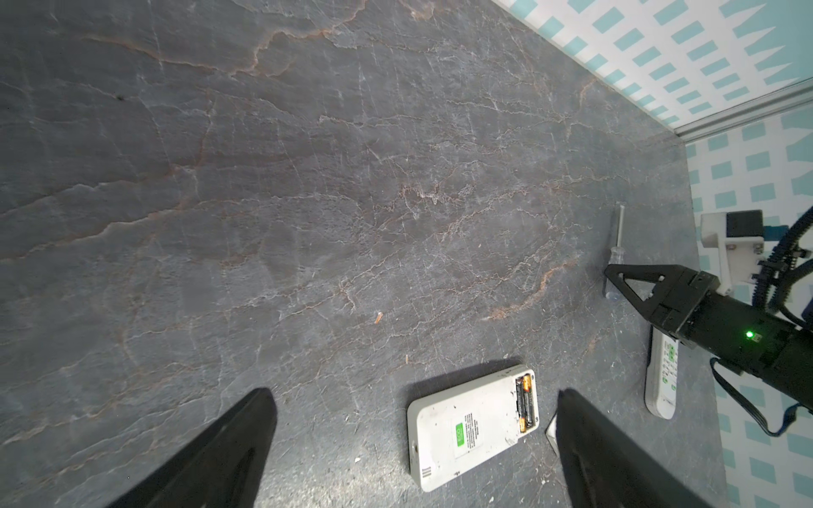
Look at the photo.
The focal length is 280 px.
### Test item: indicate whether the screwdriver is located left or right of the gripper.
Going by the photo, right.

### What's the z-distance of the screwdriver from the camera (cm)?
Around 40.5 centimetres.

